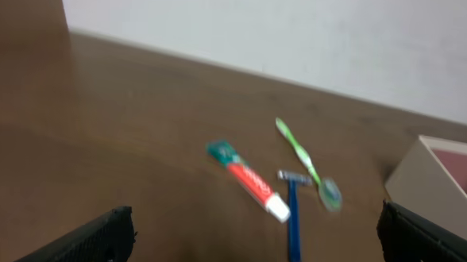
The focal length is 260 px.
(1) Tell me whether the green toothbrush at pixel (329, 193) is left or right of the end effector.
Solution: right
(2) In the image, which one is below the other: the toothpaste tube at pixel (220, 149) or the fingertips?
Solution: the fingertips
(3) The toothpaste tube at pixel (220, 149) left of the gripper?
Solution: yes
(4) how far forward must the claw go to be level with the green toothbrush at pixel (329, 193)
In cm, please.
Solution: 17.6 cm
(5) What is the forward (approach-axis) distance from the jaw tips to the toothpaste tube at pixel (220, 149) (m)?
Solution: 0.232 m
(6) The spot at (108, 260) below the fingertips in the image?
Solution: yes
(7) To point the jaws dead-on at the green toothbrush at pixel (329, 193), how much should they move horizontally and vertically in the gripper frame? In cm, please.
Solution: right 9.6 cm, down 13.9 cm
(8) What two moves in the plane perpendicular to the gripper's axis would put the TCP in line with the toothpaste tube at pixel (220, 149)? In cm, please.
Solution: left 4.3 cm, down 11.1 cm
